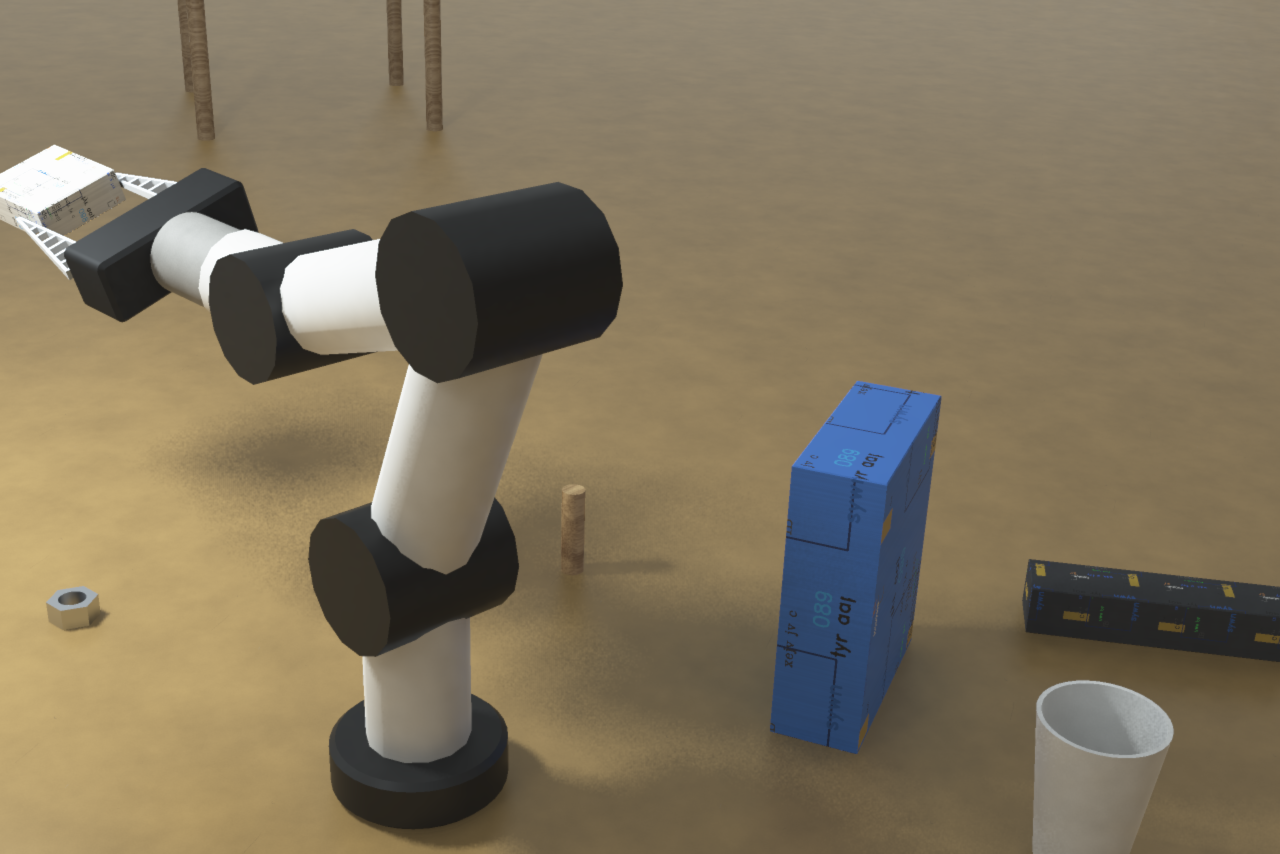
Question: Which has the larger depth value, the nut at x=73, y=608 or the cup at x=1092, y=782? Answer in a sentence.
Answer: The nut is more distant.

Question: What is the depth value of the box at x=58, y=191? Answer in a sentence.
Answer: The depth is 115.1 cm.

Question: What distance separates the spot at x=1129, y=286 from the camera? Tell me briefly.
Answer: 195.8 cm from the camera.

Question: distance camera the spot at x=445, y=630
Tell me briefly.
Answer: Depth: 91.0 cm.

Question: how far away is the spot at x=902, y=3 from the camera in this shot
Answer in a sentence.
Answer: I'd estimate 413.4 cm.

